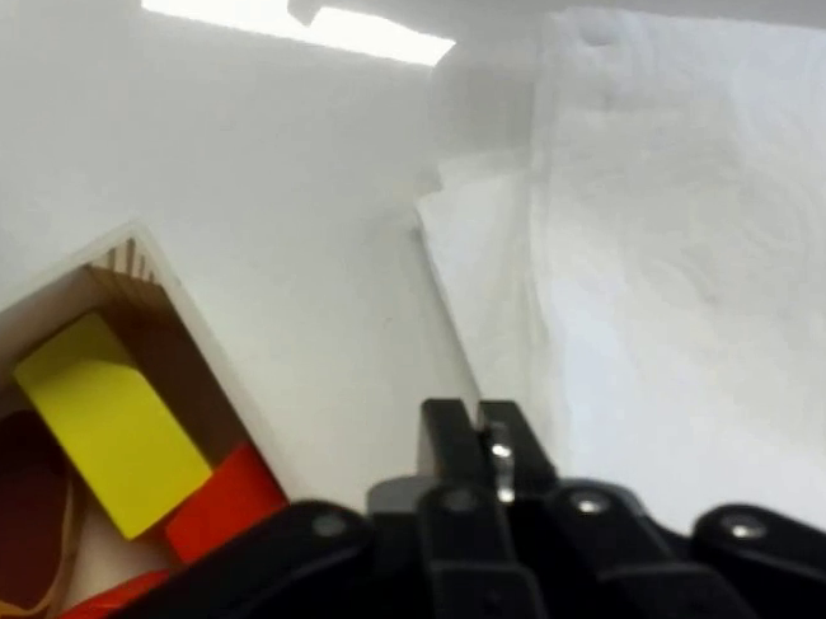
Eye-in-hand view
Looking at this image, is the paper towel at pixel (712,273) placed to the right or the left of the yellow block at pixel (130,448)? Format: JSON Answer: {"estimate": "right"}
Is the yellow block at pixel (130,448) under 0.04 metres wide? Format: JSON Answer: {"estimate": true}
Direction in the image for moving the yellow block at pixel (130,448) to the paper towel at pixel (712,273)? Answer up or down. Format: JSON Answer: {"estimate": "up"}
